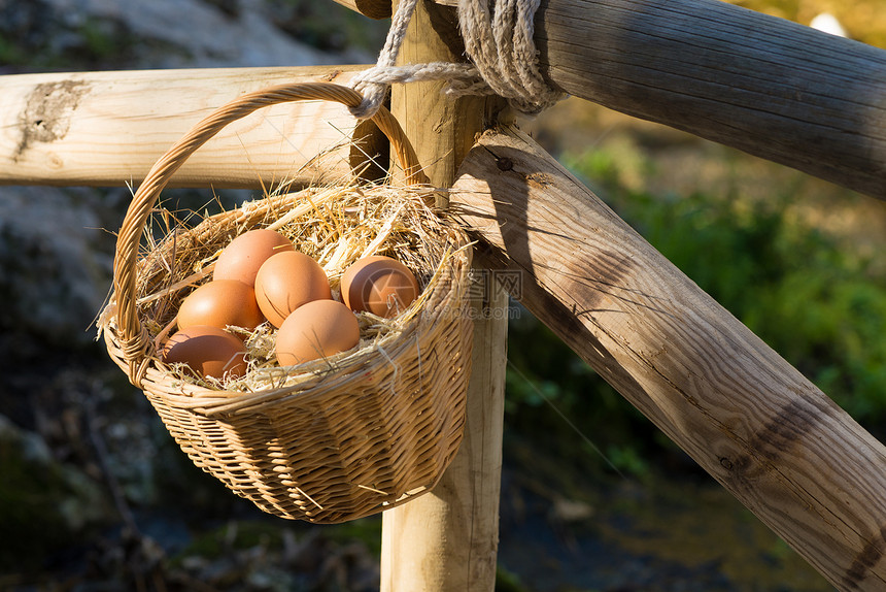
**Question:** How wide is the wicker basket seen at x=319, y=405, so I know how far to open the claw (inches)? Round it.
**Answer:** 10 inches

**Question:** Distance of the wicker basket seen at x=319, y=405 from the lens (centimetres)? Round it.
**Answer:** 64 centimetres

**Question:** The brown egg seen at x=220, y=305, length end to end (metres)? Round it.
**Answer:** 0.06 metres

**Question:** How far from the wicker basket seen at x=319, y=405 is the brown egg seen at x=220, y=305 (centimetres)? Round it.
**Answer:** 17 centimetres

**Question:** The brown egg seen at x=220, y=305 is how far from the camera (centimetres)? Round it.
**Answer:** 77 centimetres

